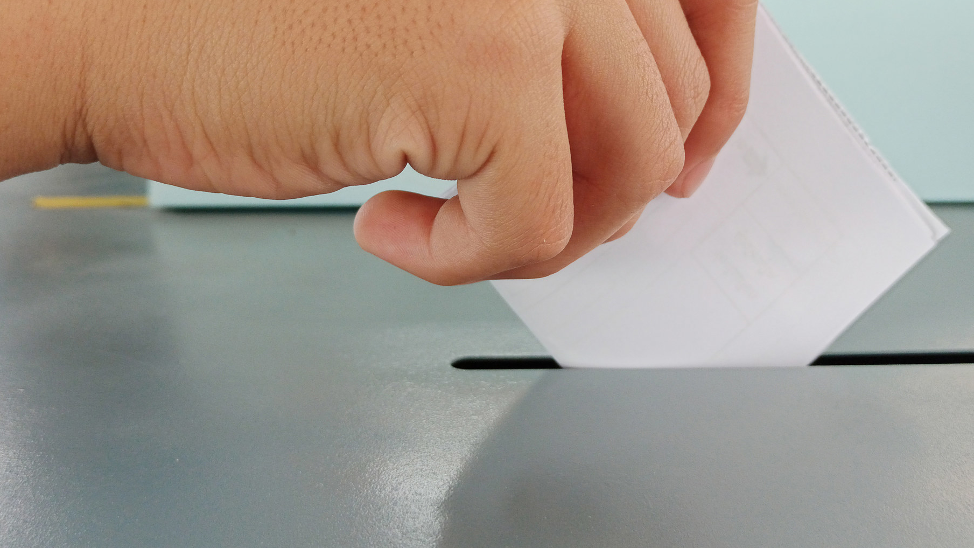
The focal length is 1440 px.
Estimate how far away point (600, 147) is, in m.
0.225
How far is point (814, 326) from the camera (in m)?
0.261
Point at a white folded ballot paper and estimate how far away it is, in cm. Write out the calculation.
Position in the image: (744, 243)
Edges: (557, 359), (883, 159)
Size in pixels = √((883 - 557)² + (359 - 159)²) = 382 px
Real size ≈ 7.1 cm
Depth = focal length × real size / size in pixels = 1440 × 7.1 / 382 = 26.8 cm
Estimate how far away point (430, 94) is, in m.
0.212
